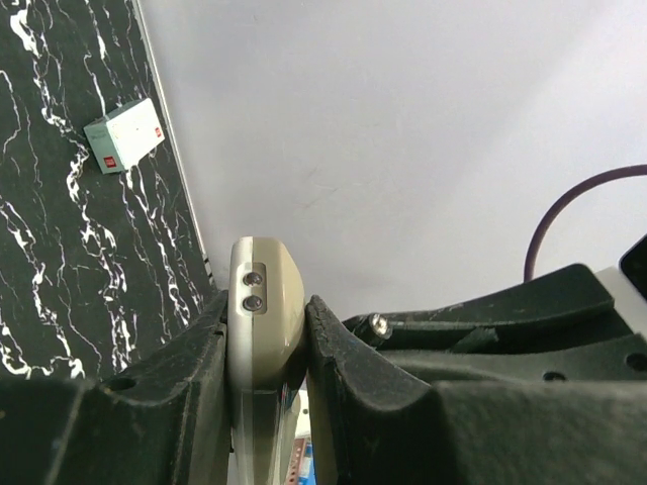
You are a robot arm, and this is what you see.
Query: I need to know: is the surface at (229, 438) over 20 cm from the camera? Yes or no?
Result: No
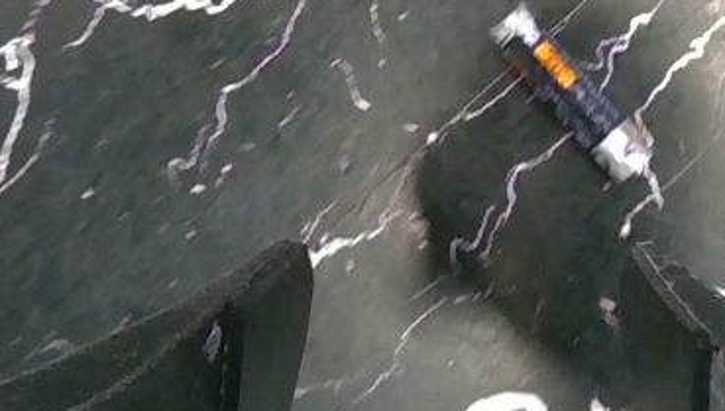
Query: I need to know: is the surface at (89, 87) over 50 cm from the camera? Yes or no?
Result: No
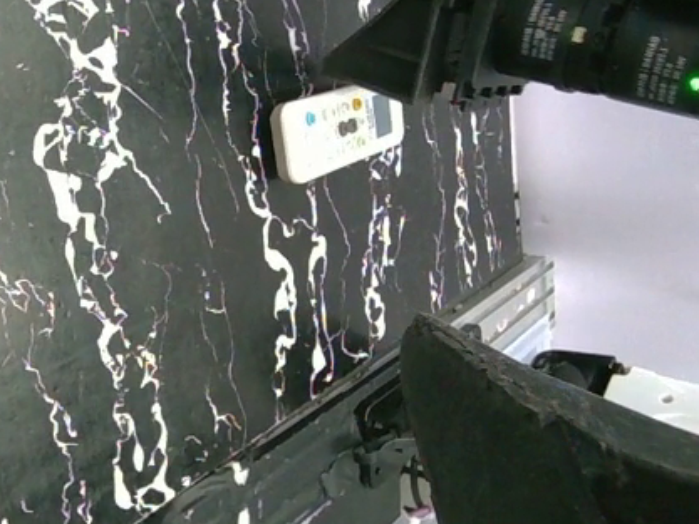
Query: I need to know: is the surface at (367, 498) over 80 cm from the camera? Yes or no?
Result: No
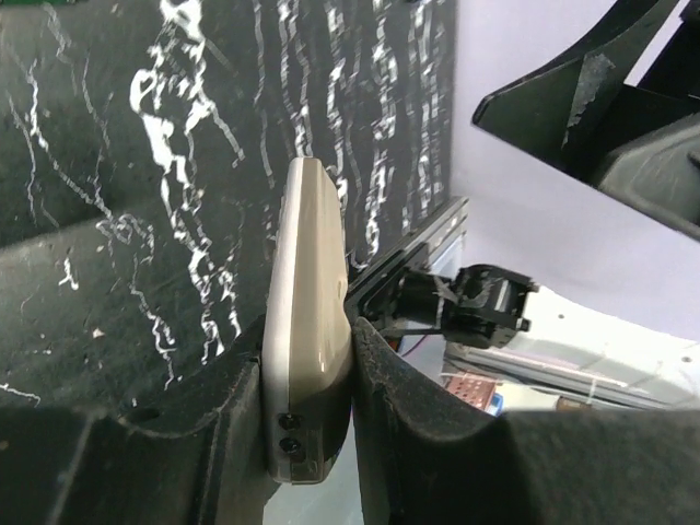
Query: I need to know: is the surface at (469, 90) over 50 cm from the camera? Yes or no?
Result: Yes
